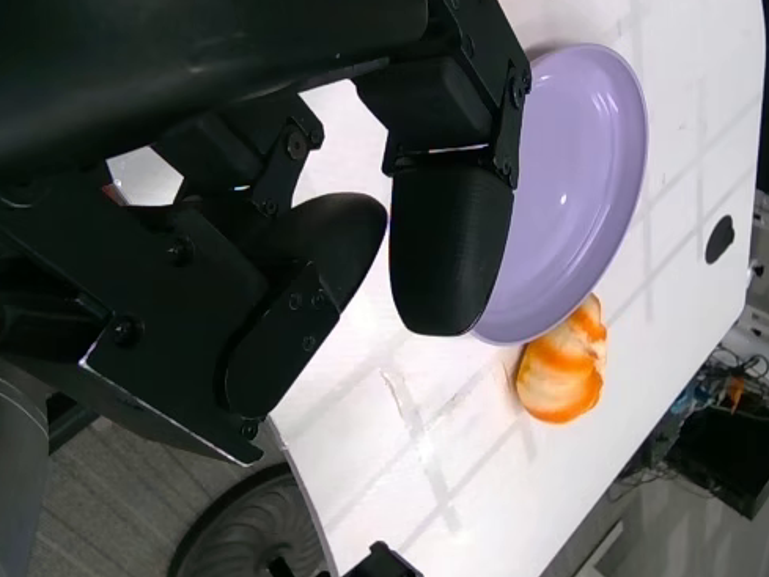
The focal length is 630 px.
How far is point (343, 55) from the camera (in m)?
0.081
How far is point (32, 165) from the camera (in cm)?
6.3
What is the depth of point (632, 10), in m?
0.432
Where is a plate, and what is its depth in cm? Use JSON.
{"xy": [584, 137], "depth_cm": 43.9}
